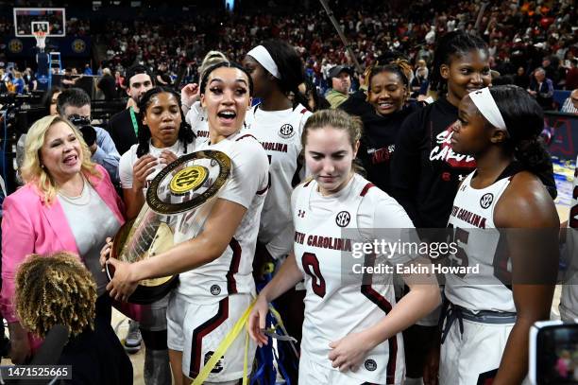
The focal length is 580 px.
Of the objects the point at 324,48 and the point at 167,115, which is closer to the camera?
the point at 167,115

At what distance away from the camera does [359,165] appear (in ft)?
7.74

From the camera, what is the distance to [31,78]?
72.8ft

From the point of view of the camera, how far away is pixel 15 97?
412 inches

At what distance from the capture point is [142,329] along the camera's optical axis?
2750 mm

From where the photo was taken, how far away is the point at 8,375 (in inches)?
57.6

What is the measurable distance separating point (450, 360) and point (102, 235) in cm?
153

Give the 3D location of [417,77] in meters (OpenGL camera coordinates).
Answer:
(2.78, 2.49, -12.53)

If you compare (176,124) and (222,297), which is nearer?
(222,297)

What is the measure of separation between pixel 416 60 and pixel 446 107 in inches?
545

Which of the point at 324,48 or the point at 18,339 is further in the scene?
the point at 324,48

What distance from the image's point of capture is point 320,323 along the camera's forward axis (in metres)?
2.05

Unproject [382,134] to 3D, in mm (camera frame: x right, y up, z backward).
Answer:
(527, 326, -3285)

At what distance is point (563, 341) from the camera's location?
0.91m

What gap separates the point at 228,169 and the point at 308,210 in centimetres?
35

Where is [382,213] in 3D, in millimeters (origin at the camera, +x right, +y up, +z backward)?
(314, -70, -1956)

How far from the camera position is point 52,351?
4.34ft

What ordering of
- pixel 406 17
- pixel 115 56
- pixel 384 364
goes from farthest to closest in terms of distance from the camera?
pixel 115 56
pixel 406 17
pixel 384 364

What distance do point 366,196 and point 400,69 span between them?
1.67 meters

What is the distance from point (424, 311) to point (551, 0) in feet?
59.3

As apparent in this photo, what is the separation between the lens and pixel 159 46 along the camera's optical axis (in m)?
32.9

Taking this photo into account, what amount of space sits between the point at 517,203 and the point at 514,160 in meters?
0.27

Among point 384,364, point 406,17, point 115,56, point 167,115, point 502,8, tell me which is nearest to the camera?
point 384,364
